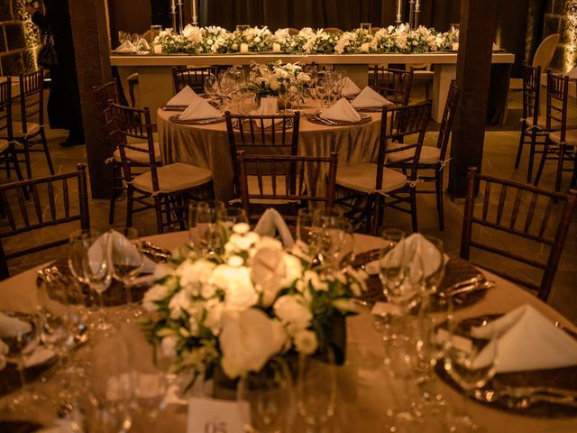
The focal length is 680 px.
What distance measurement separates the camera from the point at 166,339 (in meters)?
1.34

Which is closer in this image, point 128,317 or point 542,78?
point 128,317

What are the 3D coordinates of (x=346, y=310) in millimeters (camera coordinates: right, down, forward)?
(118, 192, 1374)

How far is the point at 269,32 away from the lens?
7.55 metres

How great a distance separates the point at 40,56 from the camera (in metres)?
7.31

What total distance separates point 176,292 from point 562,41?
9.30 m

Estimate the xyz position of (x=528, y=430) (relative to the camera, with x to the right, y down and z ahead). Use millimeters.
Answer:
(484, 431, 1361)

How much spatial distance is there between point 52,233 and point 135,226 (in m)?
0.56

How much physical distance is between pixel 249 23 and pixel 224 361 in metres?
10.9

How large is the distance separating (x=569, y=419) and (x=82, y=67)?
4482 mm

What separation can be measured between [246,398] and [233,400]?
0.74ft

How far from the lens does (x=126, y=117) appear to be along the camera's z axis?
4.14 metres

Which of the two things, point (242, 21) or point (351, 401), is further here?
point (242, 21)

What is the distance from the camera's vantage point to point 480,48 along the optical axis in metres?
4.91

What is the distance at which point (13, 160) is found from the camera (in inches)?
209

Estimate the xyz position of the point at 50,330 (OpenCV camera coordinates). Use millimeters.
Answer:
(-529, 253, 1499)

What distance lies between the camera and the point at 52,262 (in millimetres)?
2125

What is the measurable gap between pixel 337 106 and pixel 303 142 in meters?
0.40

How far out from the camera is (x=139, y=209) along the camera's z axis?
4.57 m

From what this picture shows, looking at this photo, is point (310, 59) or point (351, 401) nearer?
point (351, 401)

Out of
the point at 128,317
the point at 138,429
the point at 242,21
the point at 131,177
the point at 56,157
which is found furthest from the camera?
the point at 242,21

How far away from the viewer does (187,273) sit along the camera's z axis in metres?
1.37

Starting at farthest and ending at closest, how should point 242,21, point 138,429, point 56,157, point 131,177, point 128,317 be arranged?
1. point 242,21
2. point 56,157
3. point 131,177
4. point 128,317
5. point 138,429
